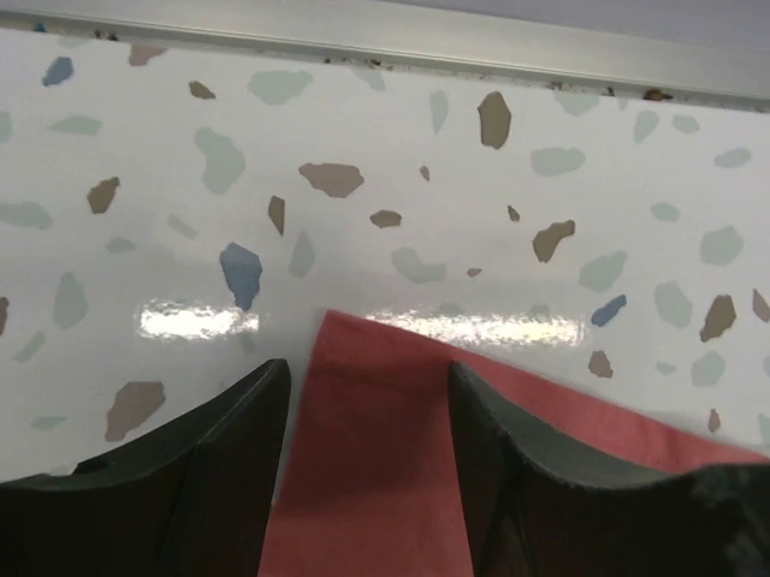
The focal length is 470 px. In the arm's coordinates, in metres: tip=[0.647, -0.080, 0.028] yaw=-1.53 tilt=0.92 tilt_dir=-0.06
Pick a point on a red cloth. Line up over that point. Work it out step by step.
Red cloth: pixel (367, 507)
Going straight down, the gripper lands at: (364, 367)
Offset right in the image ≈ 0.001 m
Offset up in the image ≈ -0.046 m
Image right, in the arm's axes = (cos(yaw), sin(yaw)) = (cos(-1.53), sin(-1.53)) = (0.041, -0.999)
Image up, in the arm's axes = (-sin(yaw), cos(yaw)) = (0.999, 0.041)
Move = offset right × image right + offset up × image up = 0.001 × (0.041, -0.999) + (-0.046) × (0.999, 0.041) = (-0.046, -0.003) m
Target = tip + move = (0.647, -0.080) + (-0.046, -0.003) = (0.601, -0.083) m
Length of the move = √((-0.046)² + (-0.003)²) = 0.046 m
Lined up before moving (within 0.02 m)? 0.046 ≥ 0.02, so no
